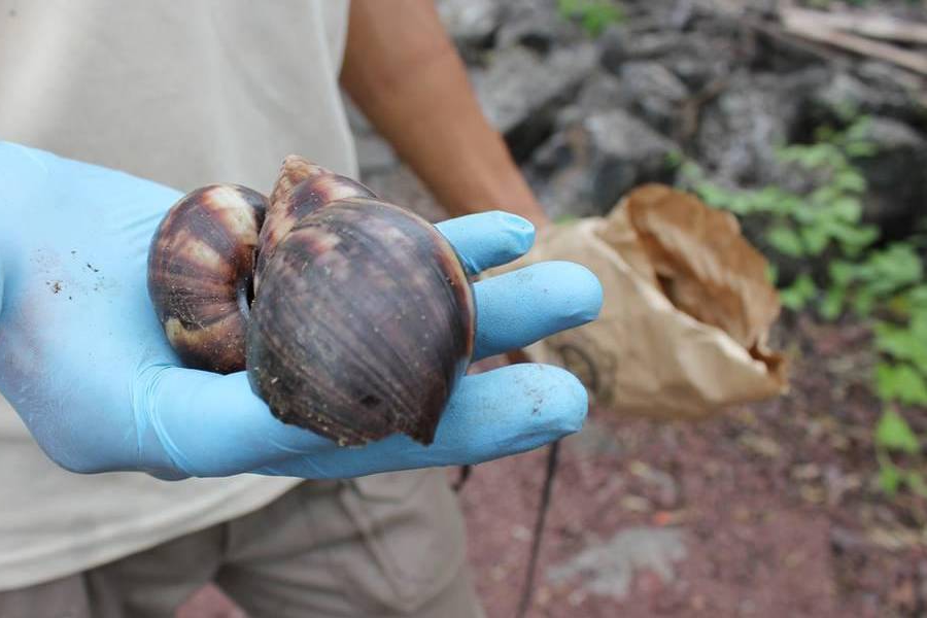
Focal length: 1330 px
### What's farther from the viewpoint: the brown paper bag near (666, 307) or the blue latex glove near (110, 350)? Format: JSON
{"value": "brown paper bag"}

